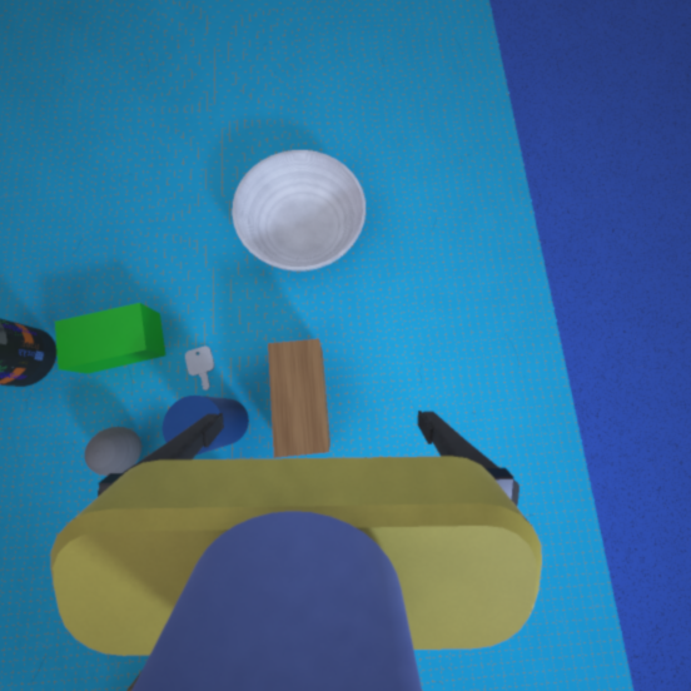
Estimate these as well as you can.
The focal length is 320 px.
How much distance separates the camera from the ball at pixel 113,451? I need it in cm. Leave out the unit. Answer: 27.8
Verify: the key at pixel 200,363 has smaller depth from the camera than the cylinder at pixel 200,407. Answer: Nope.
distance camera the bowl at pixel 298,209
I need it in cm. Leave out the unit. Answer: 36.7
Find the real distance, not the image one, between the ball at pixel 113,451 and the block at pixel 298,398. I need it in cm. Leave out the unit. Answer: 16.8
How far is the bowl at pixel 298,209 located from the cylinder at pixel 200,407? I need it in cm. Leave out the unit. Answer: 23.9
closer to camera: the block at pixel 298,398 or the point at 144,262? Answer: block at pixel 298,398
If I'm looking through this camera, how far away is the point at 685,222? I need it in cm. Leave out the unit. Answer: 106.1
